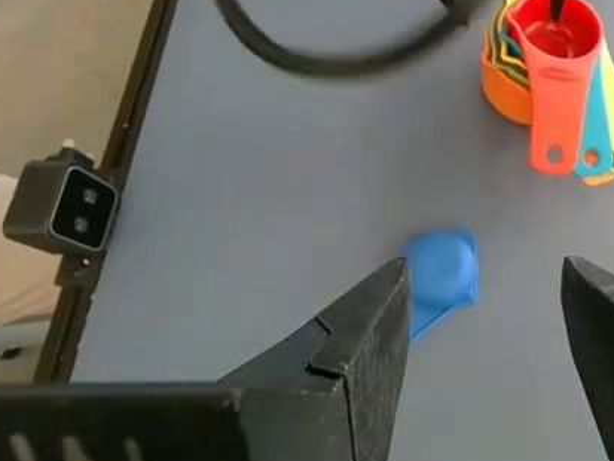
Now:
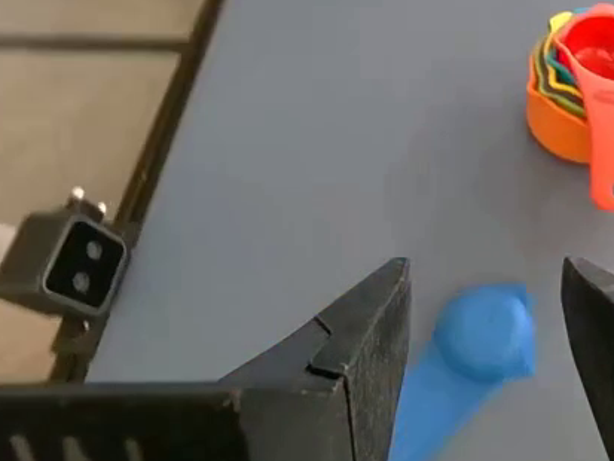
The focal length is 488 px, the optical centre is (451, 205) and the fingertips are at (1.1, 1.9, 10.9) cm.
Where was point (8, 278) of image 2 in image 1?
[16, 222]
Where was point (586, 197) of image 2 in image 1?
[525, 157]
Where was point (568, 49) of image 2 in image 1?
[519, 26]
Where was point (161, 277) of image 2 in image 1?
[150, 219]
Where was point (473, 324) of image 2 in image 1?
[425, 264]
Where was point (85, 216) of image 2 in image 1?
[79, 165]
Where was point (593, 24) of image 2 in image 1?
[544, 1]
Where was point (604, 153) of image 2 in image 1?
[542, 122]
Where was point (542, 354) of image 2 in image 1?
[484, 286]
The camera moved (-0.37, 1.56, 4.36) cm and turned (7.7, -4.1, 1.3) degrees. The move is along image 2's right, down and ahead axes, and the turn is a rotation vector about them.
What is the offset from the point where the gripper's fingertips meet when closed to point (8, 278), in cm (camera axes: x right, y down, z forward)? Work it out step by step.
In image 1: (16, 222)
Lens distortion: small
With the camera's turn undone = (16, 222) rotated by (-7.7, 4.1, -1.3) degrees = (71, 295)
Disparity in x = 71 - 8 = 63 px
Pixels from centre = 71 - 451 = -380 px
Depth = (focal length * move right - pixels from centre * move ahead) / disparity = (488 * (-0.37) - (-380) * 4.36) / 63 = (-180.56 - (-1656.8)) / 63 = 1476.24 / 63 = 23.4 cm
Right of the camera ~ -21.6 cm
Down from the camera ~ 3.6 cm
From the fingertips = (right, down, depth) - fingertips = (-21.6, 3.6, 23.4) - (1.1, 1.9, 10.9) = (-22.7, 1.7, 12.5) cm
If I closed now, would that point be between the fingertips? no
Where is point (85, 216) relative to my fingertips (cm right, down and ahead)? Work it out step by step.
In image 1: (79, 165)
Lens distortion: small
With the camera's turn undone = (79, 165) rotated by (-7.7, 4.1, -1.3) degrees = (132, 239)
Disparity in x = 132 - 85 = 47 px
Pixels from centre = 132 - 451 = -319 px
Depth = (focal length * move right - pixels from centre * move ahead) / disparity = (488 * (-0.37) - (-319) * 4.36) / 47 = (-180.56 - (-1390.84)) / 47 = 1210.28 / 47 = 25.8 cm
Right of the camera ~ -19.7 cm
Down from the camera ~ 0.6 cm
From the fingertips = (right, down, depth) - fingertips = (-19.7, 0.6, 25.8) - (1.1, 1.9, 10.9) = (-20.8, -1.3, 14.9) cm
If I closed now, would that point be between the fingertips? no
